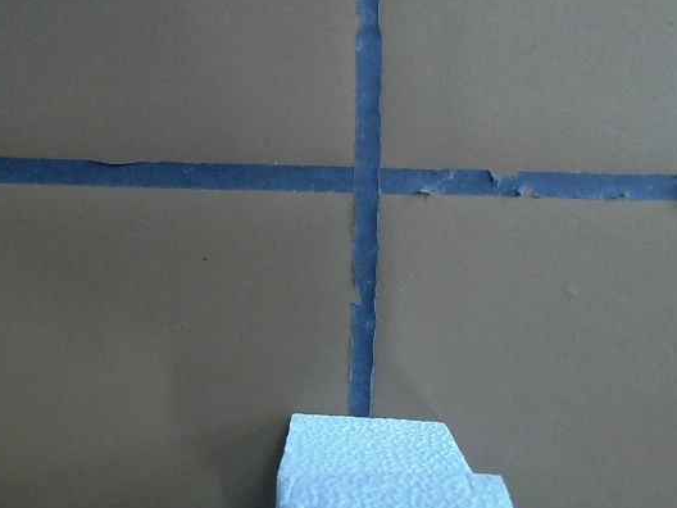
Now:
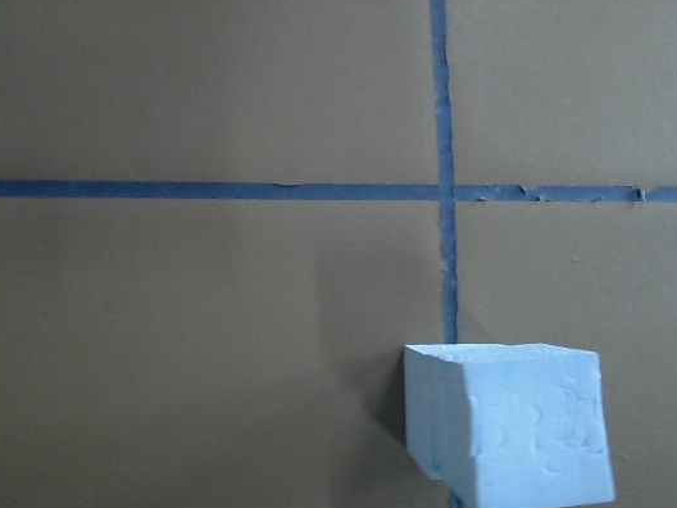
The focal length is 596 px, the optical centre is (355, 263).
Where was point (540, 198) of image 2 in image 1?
[521, 192]
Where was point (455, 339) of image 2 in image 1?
[367, 410]
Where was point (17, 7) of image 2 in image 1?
out of view
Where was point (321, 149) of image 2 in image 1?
[167, 107]
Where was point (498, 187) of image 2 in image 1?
[451, 174]
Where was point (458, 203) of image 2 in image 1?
[384, 197]
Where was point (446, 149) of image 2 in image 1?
[370, 110]
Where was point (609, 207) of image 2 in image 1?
[638, 209]
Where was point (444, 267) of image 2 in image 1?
[355, 298]
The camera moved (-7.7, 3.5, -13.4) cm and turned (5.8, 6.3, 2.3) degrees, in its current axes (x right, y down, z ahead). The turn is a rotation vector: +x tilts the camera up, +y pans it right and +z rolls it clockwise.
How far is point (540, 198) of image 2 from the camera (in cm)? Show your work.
Same point in image 1: (521, 192)
Lens distortion: small
Corrected for the turn = (521, 192) rotated by (-5.8, -6.3, -2.3) degrees = (450, 249)
Shift in x = 450 − 540 = -90 px
Pixels from centre = 450 − 355 = 95 px
Depth = (focal length × move right − pixels from centre × move ahead) / shift = (596 × (-7.7) − 95 × (-13.4)) / (-90) = (-4589.2 − (-1273)) / (-90) = -3316.2 / (-90) = 36.8 cm
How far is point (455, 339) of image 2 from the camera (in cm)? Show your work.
Same point in image 1: (367, 410)
Lens distortion: small
Corrected for the turn = (367, 410) rotated by (-5.8, -6.3, -2.3) degrees = (308, 477)
Shift in x = 308 − 455 = -147 px
Pixels from centre = 308 − 355 = -47 px
Depth = (focal length × move right − pixels from centre × move ahead) / shift = (596 × (-7.7) − (-47) × (-13.4)) / (-147) = (-4589.2 − 629.8) / (-147) = -5219 / (-147) = 35.5 cm
